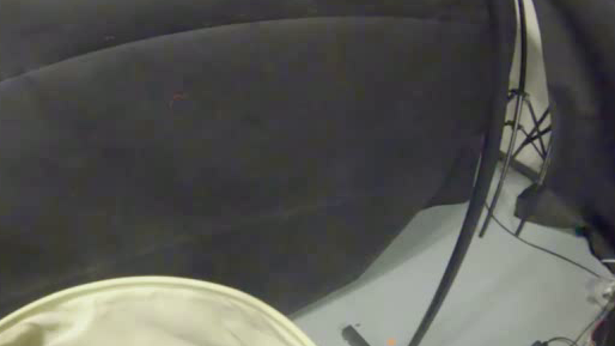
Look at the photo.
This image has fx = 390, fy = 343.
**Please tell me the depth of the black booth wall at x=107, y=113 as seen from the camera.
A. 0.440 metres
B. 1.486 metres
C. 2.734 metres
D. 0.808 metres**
A. 0.440 metres

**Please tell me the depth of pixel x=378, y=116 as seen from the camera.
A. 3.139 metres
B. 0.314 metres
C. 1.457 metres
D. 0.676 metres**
D. 0.676 metres

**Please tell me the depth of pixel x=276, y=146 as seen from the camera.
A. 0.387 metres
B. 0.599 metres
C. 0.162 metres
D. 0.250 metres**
B. 0.599 metres

